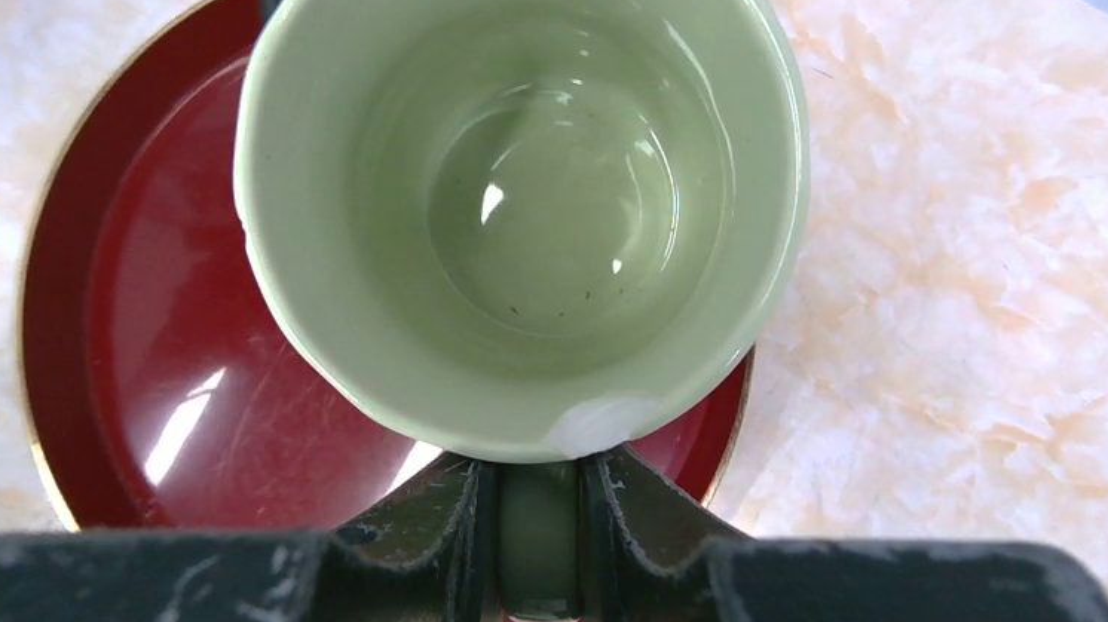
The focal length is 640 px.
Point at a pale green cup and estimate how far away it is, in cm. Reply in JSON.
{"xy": [520, 158], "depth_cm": 13.8}
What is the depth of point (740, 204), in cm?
10.6
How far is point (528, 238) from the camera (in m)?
0.141
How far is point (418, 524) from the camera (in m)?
0.076
